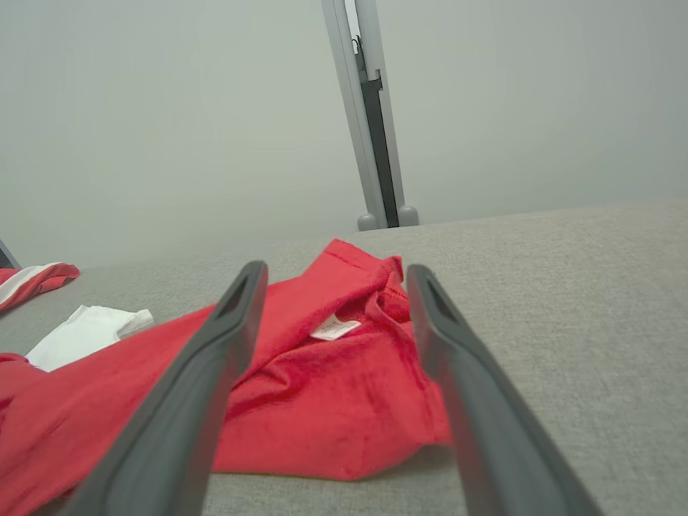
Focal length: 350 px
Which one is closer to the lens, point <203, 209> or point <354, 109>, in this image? point <354, 109>
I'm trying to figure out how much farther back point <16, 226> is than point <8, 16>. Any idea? about 26 centimetres
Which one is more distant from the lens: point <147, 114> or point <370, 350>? point <147, 114>
